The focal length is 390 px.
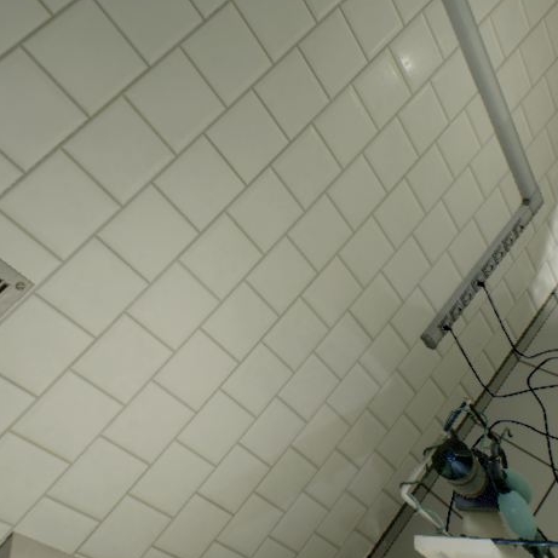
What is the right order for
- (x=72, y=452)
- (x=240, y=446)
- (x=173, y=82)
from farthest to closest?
(x=240, y=446), (x=72, y=452), (x=173, y=82)

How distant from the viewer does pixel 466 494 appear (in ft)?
4.61

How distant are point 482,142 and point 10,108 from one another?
2070mm

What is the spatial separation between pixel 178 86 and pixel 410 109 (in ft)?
3.49

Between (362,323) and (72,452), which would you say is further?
(362,323)

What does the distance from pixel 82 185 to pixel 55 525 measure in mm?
1178

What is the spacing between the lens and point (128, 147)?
47.7 inches

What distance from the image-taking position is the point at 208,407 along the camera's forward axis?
61.7 inches

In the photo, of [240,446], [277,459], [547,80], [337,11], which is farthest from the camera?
[547,80]

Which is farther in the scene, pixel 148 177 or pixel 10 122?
pixel 148 177

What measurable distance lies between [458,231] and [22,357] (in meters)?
2.02

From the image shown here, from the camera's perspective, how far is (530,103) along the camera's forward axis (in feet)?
7.02

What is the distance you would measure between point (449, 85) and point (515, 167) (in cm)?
65

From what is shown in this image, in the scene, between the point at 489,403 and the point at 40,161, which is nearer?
the point at 40,161

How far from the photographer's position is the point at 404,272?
1.94 m

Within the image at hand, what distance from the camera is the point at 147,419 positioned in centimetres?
145

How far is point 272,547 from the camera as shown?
6.25ft

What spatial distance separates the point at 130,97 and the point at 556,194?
253cm

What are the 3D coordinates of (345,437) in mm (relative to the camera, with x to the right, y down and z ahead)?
(329, 785, 1987)

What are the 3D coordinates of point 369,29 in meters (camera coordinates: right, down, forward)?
(0.37, -1.02, 1.55)

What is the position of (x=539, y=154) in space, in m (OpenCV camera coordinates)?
(1.51, -0.73, 2.27)

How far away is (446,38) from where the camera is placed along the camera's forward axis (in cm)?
175

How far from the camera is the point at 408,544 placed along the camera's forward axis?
2.29m
